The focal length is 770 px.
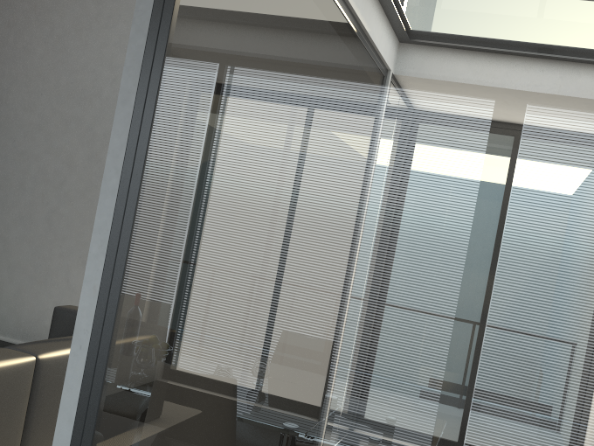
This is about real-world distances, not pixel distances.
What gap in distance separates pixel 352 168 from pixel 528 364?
0.59 m

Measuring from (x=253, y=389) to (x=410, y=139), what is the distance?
704 mm

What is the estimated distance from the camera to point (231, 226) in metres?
1.91

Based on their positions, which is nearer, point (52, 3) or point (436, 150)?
point (436, 150)

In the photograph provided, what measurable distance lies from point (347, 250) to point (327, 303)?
13cm

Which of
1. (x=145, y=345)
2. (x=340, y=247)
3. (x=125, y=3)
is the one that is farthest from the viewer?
(x=125, y=3)

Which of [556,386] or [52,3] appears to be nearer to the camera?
[556,386]

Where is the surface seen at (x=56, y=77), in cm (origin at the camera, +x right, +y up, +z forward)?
(-228, 137, 730)

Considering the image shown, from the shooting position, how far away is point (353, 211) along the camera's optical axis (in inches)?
72.1

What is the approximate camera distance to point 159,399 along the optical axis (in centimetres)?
194

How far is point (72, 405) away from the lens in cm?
199

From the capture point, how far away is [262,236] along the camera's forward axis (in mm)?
1888

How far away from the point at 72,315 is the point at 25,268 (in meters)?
1.90

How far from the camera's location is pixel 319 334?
72.3 inches

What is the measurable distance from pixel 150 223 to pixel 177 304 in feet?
0.72

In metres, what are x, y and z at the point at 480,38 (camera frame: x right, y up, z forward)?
(0.42, 0.42, 1.78)

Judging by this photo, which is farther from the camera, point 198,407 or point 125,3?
point 125,3

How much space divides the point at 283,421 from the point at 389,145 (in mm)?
699

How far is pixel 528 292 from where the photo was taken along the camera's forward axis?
1716 millimetres

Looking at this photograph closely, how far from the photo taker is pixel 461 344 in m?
1.75

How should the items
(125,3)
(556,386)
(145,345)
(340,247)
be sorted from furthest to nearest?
(125,3) → (145,345) → (340,247) → (556,386)

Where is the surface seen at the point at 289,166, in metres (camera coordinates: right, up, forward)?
(-0.02, 0.14, 1.88)

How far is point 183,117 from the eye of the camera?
1963 mm
